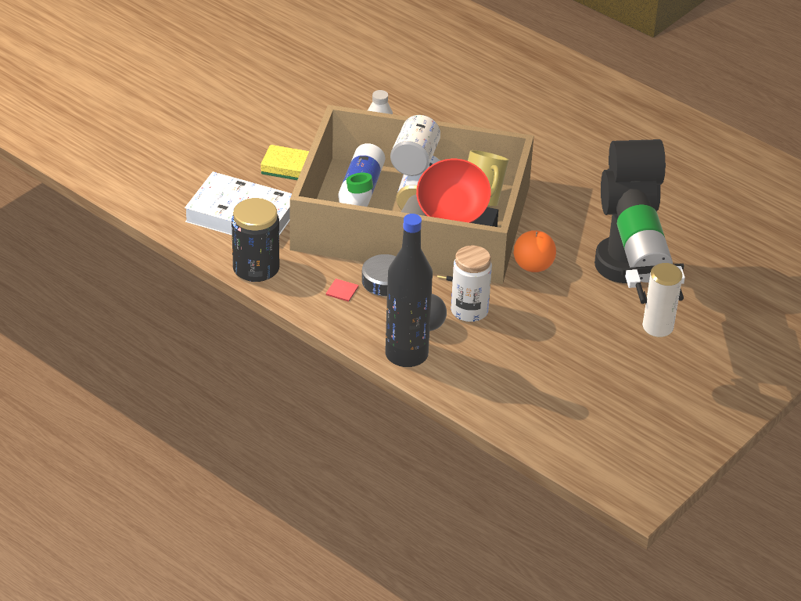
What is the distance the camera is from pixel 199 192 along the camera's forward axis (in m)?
4.08

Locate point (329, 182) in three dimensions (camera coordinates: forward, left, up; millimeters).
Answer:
(4168, 136, 226)

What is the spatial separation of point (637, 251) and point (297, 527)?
3.540ft

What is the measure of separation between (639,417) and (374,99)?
0.86m

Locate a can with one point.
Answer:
[662,300]

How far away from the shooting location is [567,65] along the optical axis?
14.739 ft

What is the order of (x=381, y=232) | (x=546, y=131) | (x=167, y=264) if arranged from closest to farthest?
(x=381, y=232), (x=546, y=131), (x=167, y=264)

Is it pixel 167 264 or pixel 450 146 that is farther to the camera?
pixel 167 264

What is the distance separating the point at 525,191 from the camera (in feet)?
13.50

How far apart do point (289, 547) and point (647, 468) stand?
1011 millimetres

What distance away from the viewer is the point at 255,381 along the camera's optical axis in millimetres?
4738

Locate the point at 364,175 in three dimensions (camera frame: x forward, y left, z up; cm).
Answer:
(403.6, 6.6, 23.2)

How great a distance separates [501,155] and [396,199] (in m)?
0.22

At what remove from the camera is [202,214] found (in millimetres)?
4043

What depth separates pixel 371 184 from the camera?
4.02 meters

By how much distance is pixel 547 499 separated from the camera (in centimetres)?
449.7

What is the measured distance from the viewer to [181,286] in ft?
16.30

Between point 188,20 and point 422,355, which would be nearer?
point 422,355
